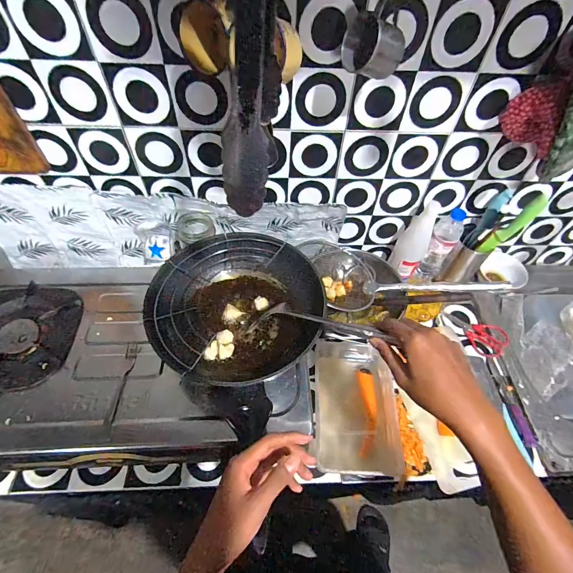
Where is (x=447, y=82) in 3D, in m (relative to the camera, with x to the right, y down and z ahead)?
(0.268, -0.341, 0.544)

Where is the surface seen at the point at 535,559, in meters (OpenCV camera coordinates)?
(0.222, 0.243, 0.291)

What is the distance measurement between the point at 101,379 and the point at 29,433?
0.410ft

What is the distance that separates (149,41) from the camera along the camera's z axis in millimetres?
491

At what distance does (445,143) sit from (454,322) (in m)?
0.44

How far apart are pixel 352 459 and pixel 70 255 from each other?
32.55 inches

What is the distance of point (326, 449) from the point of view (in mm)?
646

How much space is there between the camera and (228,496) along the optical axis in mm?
322

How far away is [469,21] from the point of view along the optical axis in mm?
480

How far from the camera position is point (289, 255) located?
2.105ft

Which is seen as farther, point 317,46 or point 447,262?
point 447,262

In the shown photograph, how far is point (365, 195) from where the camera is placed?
72.8 cm

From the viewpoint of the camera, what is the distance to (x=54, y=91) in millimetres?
540

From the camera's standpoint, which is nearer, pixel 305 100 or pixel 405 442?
pixel 305 100

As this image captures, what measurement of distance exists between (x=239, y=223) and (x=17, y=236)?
549 mm

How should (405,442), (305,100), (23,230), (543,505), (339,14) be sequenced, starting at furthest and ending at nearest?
1. (23,230)
2. (405,442)
3. (305,100)
4. (339,14)
5. (543,505)

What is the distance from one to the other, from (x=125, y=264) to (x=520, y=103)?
91.2 centimetres

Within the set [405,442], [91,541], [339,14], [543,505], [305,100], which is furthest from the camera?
[91,541]

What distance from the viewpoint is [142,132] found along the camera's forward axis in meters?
0.60

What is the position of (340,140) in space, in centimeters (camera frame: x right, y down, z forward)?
(10.4, -27.8, 62.2)

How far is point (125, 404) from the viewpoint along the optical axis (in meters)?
0.57

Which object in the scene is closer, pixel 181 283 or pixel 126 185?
pixel 181 283

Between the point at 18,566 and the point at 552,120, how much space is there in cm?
208.4
